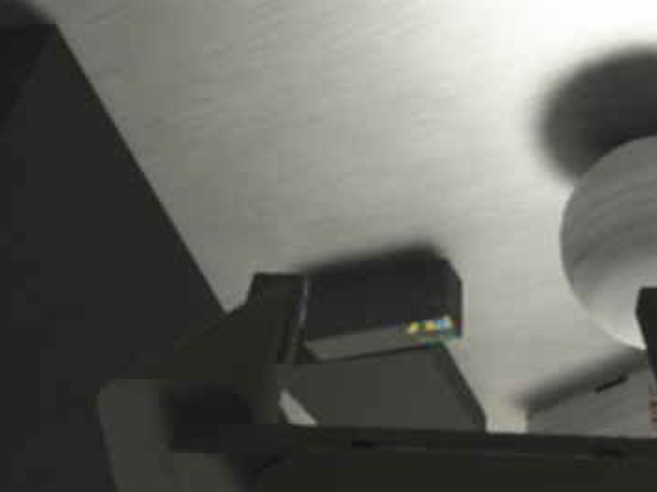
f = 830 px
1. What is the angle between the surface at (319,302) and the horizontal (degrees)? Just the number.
90
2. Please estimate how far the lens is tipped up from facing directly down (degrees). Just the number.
55
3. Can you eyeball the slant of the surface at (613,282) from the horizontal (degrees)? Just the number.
49
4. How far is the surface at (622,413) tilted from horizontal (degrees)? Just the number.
90
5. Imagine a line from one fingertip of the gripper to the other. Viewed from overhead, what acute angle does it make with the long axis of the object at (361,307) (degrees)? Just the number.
23
